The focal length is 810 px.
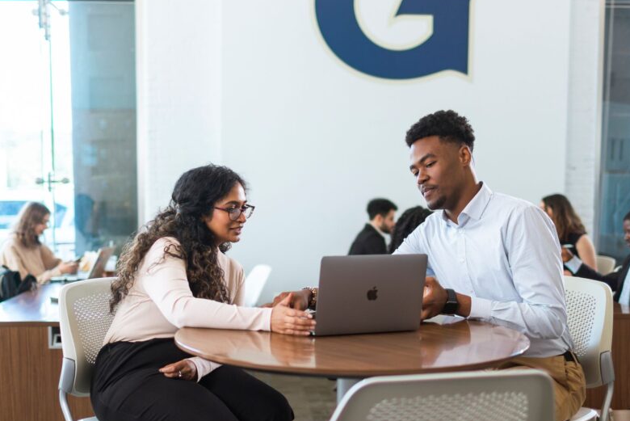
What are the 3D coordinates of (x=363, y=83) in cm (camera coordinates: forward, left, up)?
(608, -36, 95)

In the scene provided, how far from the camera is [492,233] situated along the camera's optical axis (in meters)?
2.73

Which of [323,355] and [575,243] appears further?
[575,243]

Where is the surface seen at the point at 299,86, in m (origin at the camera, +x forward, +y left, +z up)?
(6.06, 0.12, 0.93)

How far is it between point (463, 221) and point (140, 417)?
1.25 m

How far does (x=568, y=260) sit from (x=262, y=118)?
2.45 meters

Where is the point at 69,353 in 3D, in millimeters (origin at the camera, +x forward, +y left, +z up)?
(2737, 825, -481)

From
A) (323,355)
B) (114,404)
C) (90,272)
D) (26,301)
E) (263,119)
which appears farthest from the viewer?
(263,119)

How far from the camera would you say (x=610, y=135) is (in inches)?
259

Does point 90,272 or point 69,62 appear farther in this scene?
point 69,62

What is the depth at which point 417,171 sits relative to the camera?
2.79m

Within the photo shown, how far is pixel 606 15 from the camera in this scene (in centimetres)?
655

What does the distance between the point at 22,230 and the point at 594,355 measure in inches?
165

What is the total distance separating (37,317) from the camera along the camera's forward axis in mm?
3736

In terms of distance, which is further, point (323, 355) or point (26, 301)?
point (26, 301)

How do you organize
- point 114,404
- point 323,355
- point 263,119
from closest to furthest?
1. point 323,355
2. point 114,404
3. point 263,119

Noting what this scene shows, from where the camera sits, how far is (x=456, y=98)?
20.1ft

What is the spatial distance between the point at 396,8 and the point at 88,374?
4.07 m

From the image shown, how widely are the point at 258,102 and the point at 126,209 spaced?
1.52 meters

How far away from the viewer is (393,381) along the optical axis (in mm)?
1633

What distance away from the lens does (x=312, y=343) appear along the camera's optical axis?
226cm

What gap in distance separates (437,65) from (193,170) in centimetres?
358

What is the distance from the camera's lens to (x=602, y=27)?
6.41m
